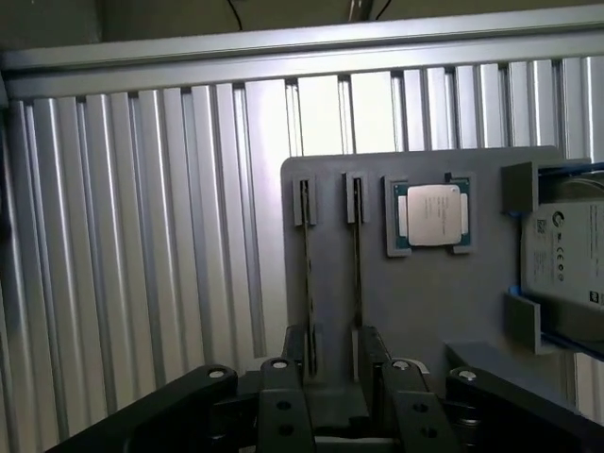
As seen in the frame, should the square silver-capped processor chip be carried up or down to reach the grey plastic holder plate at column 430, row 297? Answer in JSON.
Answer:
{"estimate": "down"}
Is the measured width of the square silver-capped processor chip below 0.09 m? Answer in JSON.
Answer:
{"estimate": true}
